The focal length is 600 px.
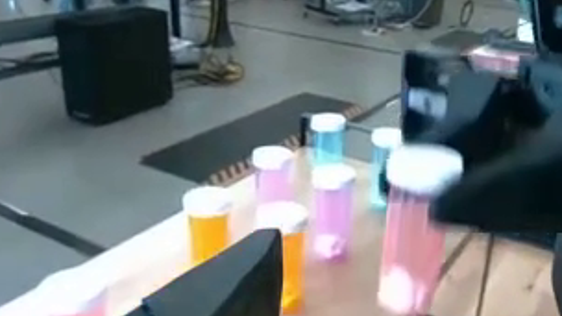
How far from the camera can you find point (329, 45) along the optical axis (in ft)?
16.729

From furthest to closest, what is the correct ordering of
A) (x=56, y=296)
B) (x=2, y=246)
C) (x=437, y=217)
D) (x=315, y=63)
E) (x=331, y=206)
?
(x=315, y=63) → (x=2, y=246) → (x=331, y=206) → (x=56, y=296) → (x=437, y=217)

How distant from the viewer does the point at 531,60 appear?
258mm

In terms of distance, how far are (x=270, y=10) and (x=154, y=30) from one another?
9.751 feet

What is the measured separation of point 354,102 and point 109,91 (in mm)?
1434

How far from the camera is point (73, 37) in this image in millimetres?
3170

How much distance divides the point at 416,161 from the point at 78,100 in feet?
10.972

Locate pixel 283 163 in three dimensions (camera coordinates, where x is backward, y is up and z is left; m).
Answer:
(-0.411, -0.004, -0.003)

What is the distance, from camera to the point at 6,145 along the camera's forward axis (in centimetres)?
310.2

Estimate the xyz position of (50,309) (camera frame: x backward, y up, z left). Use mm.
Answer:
(-342, -81, 121)

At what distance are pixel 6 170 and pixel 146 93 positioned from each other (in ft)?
3.059

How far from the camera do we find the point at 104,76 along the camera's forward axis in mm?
3265

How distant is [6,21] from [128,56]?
1.888 ft

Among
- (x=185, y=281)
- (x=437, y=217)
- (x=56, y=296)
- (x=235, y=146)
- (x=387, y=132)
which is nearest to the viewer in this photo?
(x=185, y=281)

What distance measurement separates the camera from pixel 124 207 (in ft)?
8.313

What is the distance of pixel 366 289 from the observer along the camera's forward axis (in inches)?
14.57

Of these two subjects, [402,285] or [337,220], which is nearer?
[402,285]

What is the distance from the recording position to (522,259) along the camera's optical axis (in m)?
0.659

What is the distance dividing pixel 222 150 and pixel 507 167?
2.884 meters

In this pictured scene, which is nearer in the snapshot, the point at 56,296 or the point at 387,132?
the point at 56,296

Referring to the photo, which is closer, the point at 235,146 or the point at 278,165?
the point at 278,165

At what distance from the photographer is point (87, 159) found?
2.956 metres

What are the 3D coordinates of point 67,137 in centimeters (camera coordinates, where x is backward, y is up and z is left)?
(-319.1, 10.2, 104.8)
